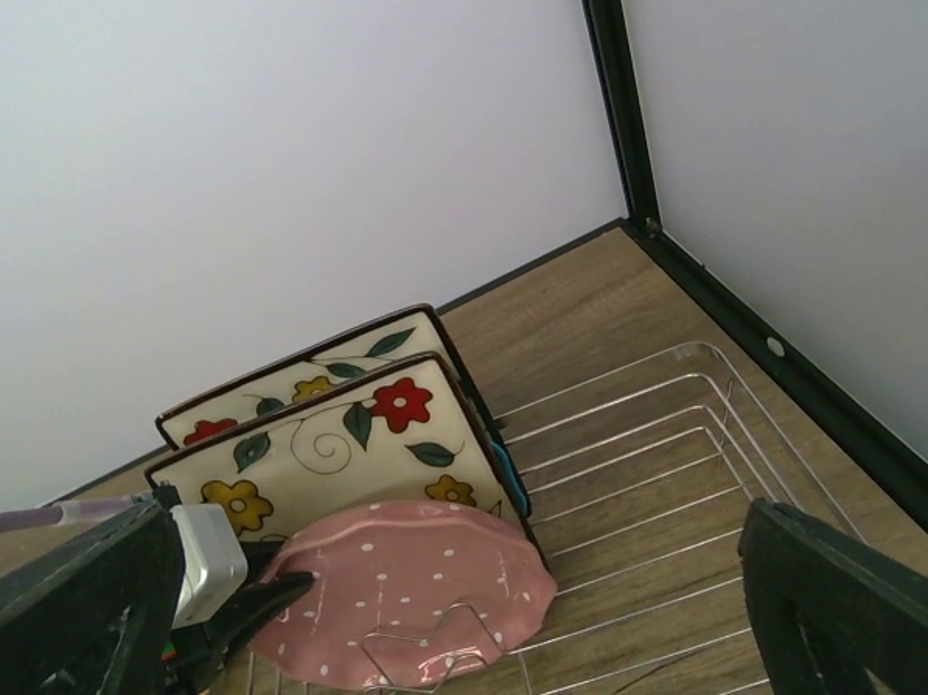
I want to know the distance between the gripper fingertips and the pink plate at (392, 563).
305 mm
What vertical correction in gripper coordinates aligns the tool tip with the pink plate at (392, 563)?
down: 223 mm
